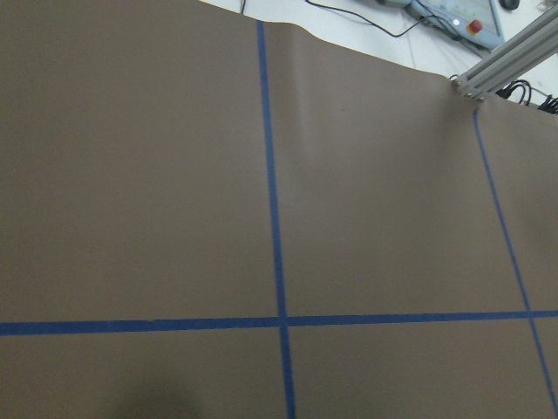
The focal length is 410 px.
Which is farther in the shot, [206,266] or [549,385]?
[549,385]

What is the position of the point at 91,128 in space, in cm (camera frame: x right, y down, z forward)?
(-18.6, -8.2, 40.1)

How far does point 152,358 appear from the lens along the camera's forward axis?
357 mm

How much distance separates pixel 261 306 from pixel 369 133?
0.295m

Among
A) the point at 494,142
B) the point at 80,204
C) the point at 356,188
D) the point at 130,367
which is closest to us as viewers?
the point at 130,367

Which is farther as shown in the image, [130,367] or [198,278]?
[198,278]

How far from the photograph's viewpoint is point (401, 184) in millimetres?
565

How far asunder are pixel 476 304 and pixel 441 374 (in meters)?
0.121

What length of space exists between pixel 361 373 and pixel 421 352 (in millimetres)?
93

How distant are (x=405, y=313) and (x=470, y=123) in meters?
0.376

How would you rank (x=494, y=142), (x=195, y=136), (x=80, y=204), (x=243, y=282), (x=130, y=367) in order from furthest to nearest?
(x=494, y=142)
(x=195, y=136)
(x=243, y=282)
(x=80, y=204)
(x=130, y=367)

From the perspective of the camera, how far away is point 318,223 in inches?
18.99

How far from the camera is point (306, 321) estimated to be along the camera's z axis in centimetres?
43.3

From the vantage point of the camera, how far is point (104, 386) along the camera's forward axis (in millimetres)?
335

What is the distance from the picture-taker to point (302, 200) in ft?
1.585

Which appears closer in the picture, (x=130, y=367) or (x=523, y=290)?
(x=130, y=367)

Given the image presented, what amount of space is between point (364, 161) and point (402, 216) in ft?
0.297

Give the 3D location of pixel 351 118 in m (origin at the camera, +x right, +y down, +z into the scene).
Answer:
(0.101, -0.130, 0.566)

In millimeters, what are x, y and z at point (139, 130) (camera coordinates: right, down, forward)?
(-146, -85, 422)

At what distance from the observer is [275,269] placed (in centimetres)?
43.8

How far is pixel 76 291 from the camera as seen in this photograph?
34.8 cm

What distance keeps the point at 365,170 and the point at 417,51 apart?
47.6cm

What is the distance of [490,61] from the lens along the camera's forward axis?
64.4cm
